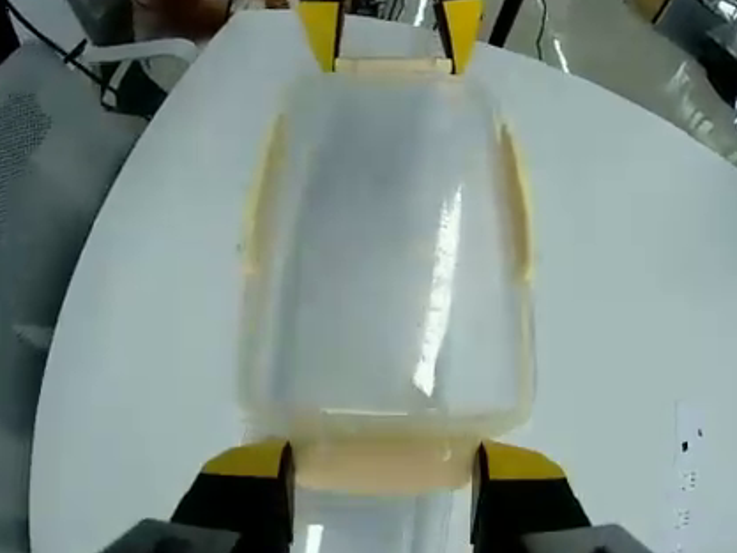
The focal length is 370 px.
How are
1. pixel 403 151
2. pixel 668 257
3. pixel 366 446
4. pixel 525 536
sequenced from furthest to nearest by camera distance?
1. pixel 668 257
2. pixel 403 151
3. pixel 366 446
4. pixel 525 536

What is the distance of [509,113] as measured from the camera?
0.369 meters

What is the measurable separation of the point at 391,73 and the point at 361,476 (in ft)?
0.608

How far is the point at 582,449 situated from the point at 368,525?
0.177m

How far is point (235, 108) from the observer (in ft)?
1.073

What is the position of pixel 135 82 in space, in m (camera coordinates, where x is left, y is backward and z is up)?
(0.569, -0.677, 0.461)

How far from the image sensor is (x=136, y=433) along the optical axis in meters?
0.212

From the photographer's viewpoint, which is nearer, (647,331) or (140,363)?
(140,363)

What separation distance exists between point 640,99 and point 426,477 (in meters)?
2.662

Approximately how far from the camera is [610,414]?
0.834ft

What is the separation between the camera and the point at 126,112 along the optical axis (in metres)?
0.743

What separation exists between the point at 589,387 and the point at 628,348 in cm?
6.3

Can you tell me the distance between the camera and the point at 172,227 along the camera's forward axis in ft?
0.897

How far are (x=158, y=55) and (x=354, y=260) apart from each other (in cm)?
63.7

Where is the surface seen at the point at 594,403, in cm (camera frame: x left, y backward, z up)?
(-18.8, -25.7, -10.9)

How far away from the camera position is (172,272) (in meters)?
0.260

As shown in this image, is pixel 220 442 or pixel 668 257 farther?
pixel 668 257

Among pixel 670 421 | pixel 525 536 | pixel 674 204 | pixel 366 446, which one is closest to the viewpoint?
pixel 525 536

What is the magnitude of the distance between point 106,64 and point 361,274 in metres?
0.854

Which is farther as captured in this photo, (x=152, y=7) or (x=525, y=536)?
(x=152, y=7)

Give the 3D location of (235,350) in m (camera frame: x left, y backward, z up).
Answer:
(0.092, -0.245, -0.052)

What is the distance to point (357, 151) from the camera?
0.196 metres

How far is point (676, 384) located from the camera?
0.270 m
